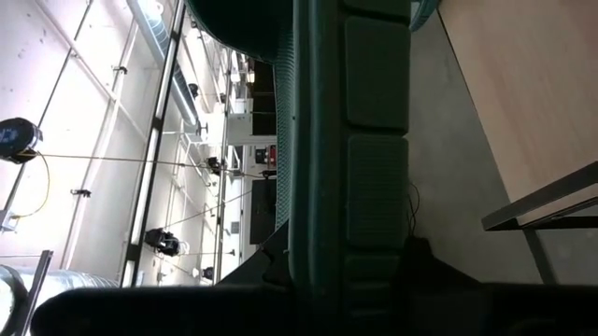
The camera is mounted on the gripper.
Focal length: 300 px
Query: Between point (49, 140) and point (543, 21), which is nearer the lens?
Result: Point (543, 21)
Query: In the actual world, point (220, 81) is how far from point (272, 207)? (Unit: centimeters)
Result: About 275.2 cm
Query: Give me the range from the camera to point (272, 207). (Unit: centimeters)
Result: About 299.3 cm
